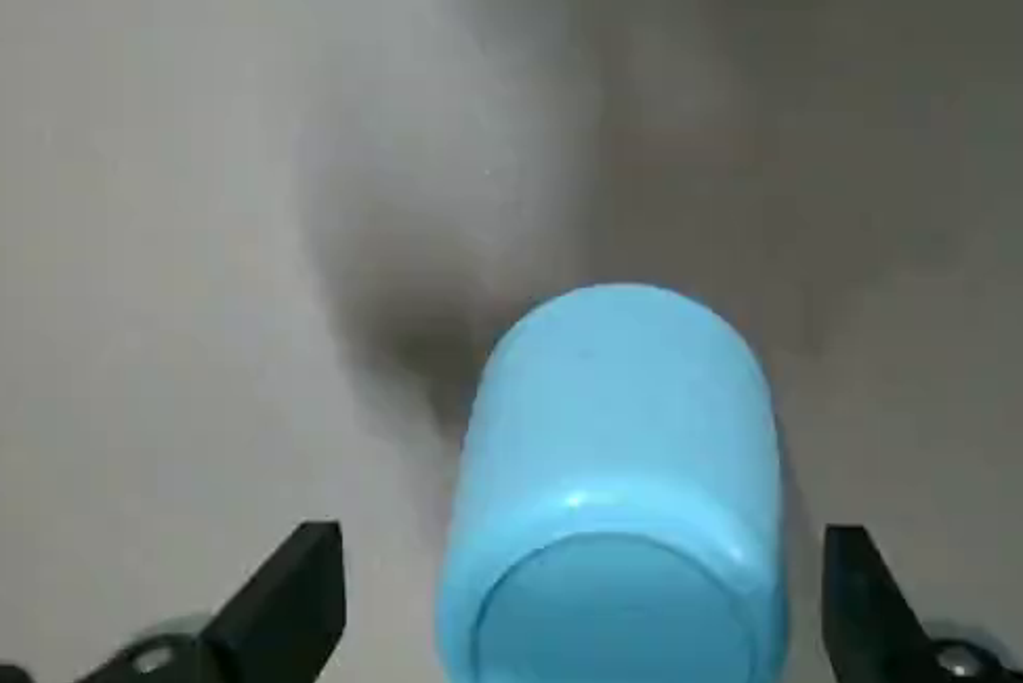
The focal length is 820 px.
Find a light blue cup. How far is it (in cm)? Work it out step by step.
Pixel: (612, 604)
Endpoints: (452, 526), (780, 526)
Size in pixels = 780 − 452 = 328 px
Real size ≈ 5.3 cm
Depth = focal length × real size ÷ size in pixels = 820 × 5.3 ÷ 328 = 13.2 cm
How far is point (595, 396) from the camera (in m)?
0.144
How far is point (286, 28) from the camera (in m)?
0.184
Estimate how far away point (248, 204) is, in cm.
19.3
